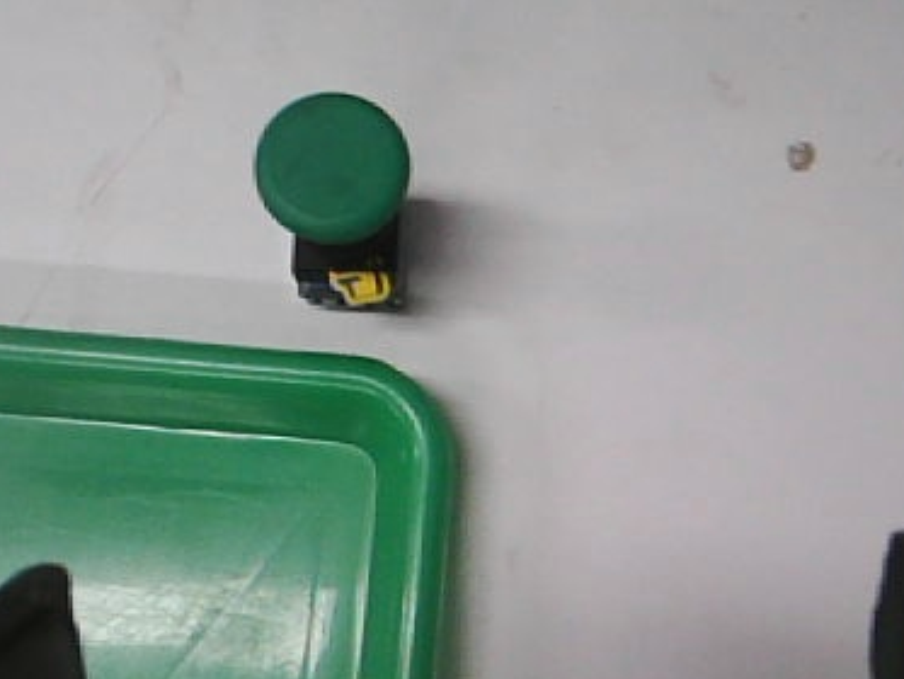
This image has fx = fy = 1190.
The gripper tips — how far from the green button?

Something like 19.0 centimetres.

